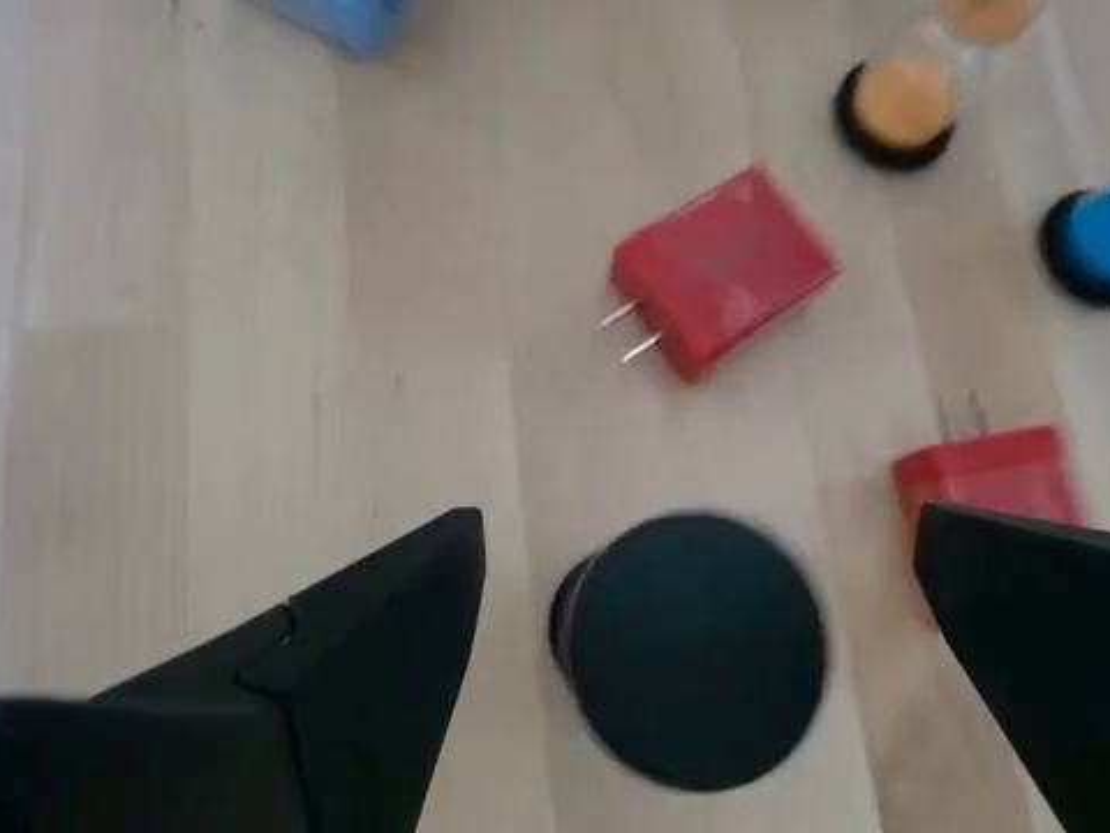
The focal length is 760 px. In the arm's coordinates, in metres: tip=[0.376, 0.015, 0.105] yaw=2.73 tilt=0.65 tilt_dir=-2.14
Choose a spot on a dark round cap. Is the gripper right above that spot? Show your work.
Dark round cap: at (692, 651)
Spot straight below the gripper: (684, 558)
Error right in the picture ≈ 0.001 m
Error up in the picture ≈ -0.015 m
Picture right, in the arm's axes = (cos(yaw), sin(yaw)) = (cos(2.73), sin(2.73)) = (-0.916, 0.400)
Picture up, in the arm's axes = (-sin(yaw), cos(yaw)) = (-0.400, -0.916)
Move = error right × picture right + error up × picture up = 0.001 × (-0.916, 0.400) + (-0.015) × (-0.400, -0.916) = (0.005, 0.014) m
Goal = tip + move = (0.376, 0.015) + (0.005, 0.014) = (0.381, 0.029) m
Distance to move = √(0.005² + 0.014²) = 0.015 m
Lined up (within 0.02 m)? 0.015 < 0.02, so yes
